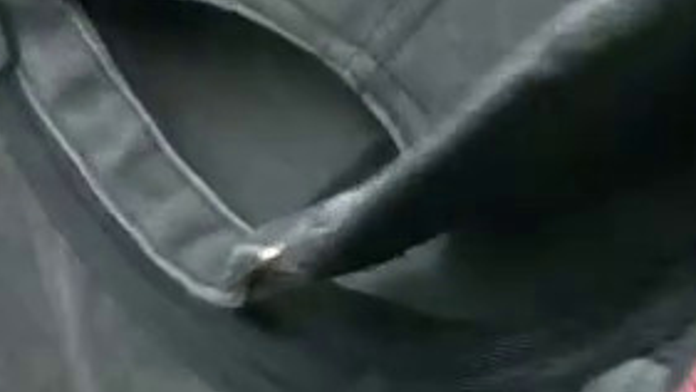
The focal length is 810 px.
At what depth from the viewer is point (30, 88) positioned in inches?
6.16

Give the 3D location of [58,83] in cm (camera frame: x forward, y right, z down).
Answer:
(15.7, -5.3, -2.0)

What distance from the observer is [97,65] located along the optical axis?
0.159m

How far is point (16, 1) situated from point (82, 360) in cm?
6.7

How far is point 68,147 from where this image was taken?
0.511ft

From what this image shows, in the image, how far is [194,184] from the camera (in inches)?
6.09

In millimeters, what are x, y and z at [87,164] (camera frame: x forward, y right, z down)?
(155, -48, -5)

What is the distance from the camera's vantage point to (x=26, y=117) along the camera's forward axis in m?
0.157

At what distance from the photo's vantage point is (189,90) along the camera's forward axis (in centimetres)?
16.0

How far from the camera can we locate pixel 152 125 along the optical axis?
158 millimetres

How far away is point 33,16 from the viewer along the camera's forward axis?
0.158m

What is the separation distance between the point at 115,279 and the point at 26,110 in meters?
0.036

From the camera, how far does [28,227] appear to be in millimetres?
158

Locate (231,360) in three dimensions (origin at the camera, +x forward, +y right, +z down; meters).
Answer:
(0.139, -0.020, 0.029)
